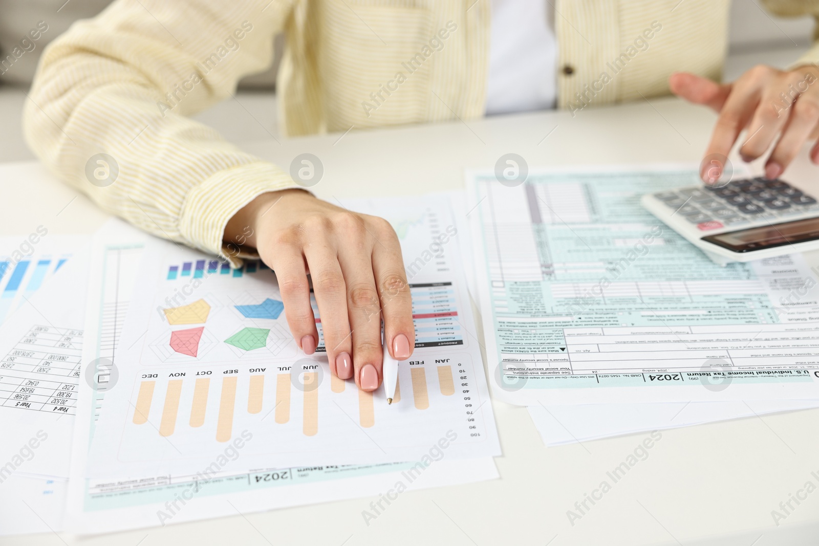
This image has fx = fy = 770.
[request] how wide would u say the white ballpoint pen is
Tell me briefly.
[reply] The white ballpoint pen measures 0.9 centimetres across.
[request] Depth estimate for the bar chart printout at (282,373), please. Tell me briefly.
[reply] From the lens, the bar chart printout at (282,373) is about 45.2 centimetres away.
[request] From the camera, how far is the white ballpoint pen? Tell me briefly.
[reply] In this image, the depth of the white ballpoint pen is roughly 43.8 centimetres.
